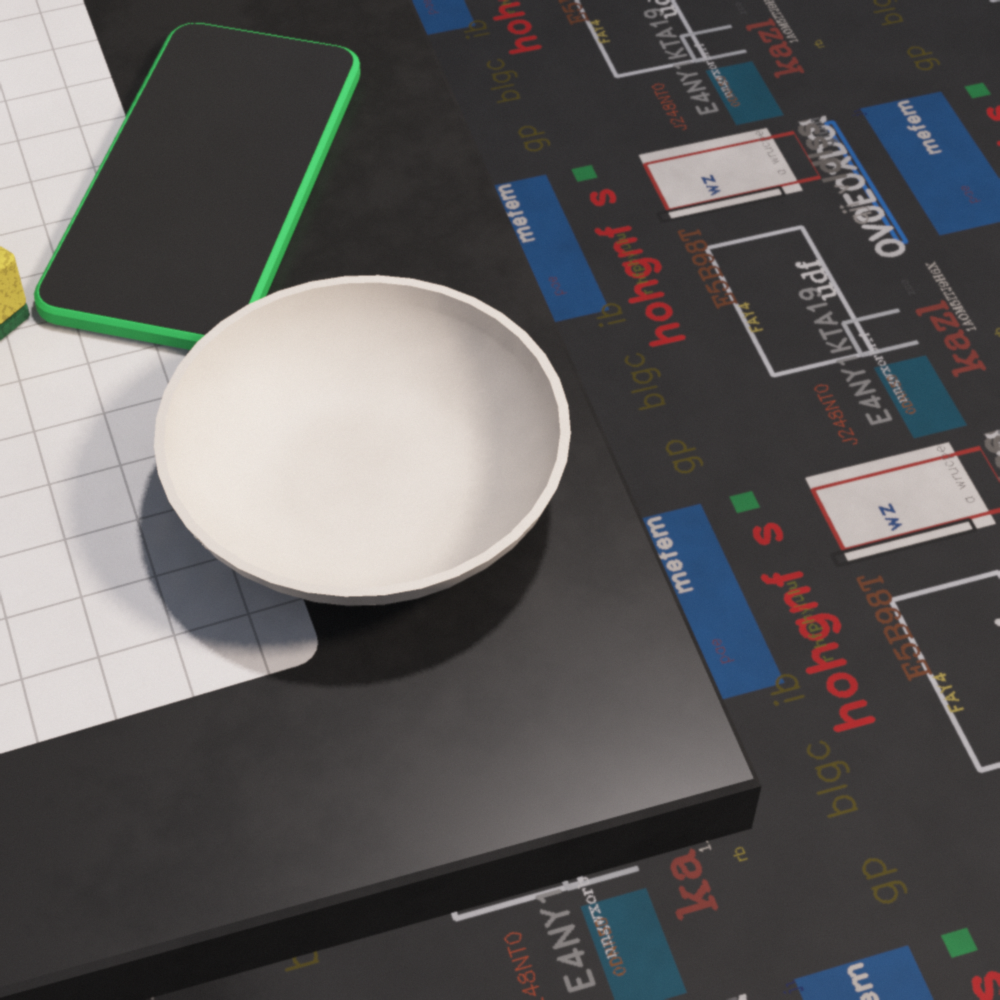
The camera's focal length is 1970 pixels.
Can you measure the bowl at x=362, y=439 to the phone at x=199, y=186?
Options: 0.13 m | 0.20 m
0.13 m
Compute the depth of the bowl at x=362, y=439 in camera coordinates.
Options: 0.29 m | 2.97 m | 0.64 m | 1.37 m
0.64 m
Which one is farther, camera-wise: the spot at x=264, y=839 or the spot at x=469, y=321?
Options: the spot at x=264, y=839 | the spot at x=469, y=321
the spot at x=469, y=321
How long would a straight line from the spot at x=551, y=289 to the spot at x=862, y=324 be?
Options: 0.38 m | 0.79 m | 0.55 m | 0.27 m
0.27 m
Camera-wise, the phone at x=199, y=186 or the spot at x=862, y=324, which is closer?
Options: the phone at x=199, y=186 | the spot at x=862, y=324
the phone at x=199, y=186
